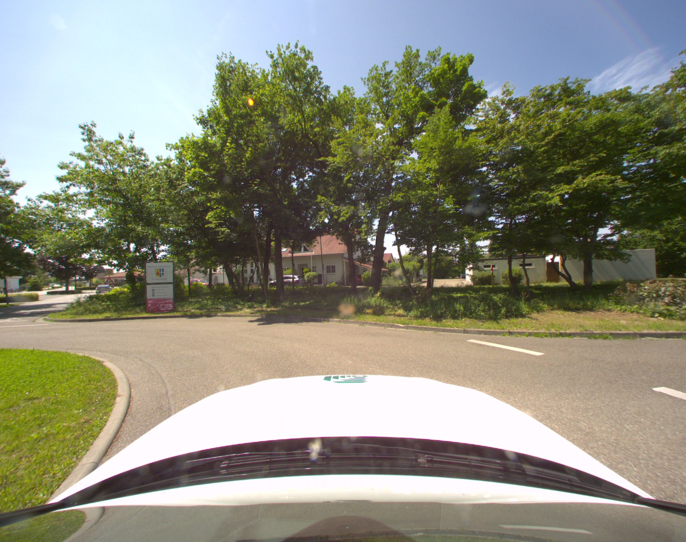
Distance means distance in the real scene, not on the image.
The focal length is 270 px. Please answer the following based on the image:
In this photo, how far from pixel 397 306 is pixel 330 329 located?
10.0 feet

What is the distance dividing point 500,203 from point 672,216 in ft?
20.2

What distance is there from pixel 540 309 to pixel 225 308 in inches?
521

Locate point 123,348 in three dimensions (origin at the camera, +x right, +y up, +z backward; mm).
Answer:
(-5193, -1816, -6291)

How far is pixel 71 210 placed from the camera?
20940 mm

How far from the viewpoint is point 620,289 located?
27.3ft

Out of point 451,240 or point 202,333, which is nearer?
point 202,333

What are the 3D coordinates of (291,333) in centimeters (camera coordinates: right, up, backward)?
(-148, -175, -762)

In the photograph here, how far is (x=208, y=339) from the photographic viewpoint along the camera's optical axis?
7164 millimetres

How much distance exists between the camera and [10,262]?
21.1m

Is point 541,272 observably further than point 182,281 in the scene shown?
Yes

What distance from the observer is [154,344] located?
6.63m

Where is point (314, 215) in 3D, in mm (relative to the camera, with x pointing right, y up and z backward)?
(-1647, 3130, -15294)

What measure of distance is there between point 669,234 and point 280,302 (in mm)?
32655

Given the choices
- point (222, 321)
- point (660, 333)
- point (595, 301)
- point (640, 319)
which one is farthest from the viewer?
point (222, 321)

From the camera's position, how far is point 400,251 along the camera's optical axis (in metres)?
10.8

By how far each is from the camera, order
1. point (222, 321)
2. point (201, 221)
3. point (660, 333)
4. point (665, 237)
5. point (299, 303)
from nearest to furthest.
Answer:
point (660, 333)
point (222, 321)
point (299, 303)
point (201, 221)
point (665, 237)

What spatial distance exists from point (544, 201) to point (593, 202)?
6.13m

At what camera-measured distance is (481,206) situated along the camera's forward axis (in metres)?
15.8

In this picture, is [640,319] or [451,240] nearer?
[640,319]

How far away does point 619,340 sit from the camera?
5.71 m

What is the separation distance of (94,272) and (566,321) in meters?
86.9

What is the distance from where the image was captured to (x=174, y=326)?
9.40 meters
